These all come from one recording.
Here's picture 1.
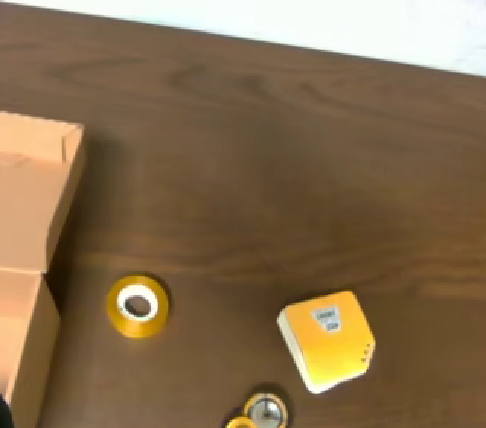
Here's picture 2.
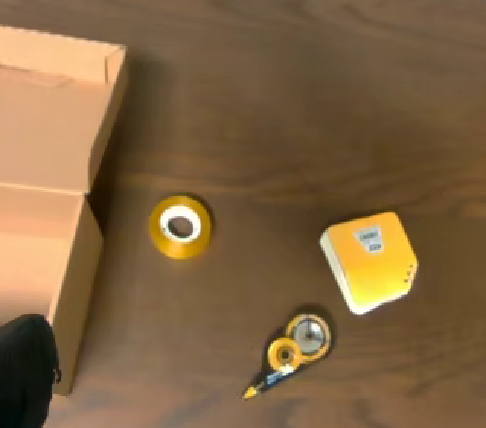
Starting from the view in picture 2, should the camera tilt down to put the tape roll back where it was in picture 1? no
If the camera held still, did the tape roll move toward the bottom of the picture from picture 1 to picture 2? no
